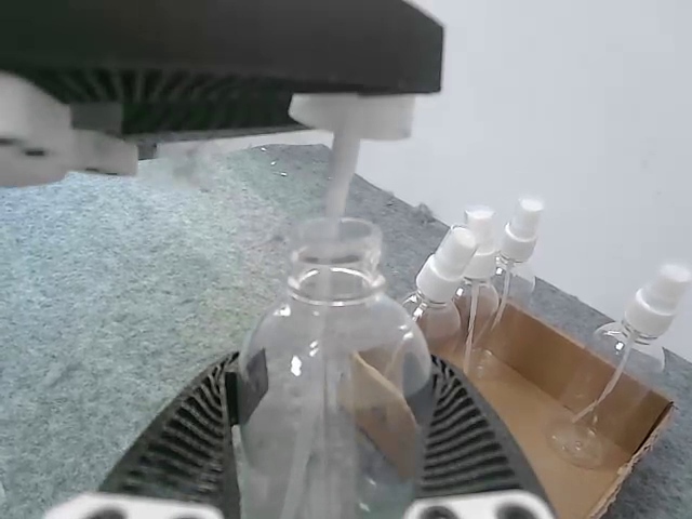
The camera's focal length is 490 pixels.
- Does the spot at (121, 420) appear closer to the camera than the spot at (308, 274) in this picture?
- no
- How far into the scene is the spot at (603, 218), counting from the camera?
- I'd estimate 53.5 centimetres.
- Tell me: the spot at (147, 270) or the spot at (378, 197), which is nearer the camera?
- That's the spot at (147, 270).
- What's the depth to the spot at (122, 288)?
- Approximately 44.5 centimetres.
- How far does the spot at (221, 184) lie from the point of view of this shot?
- It's 67.6 centimetres away.
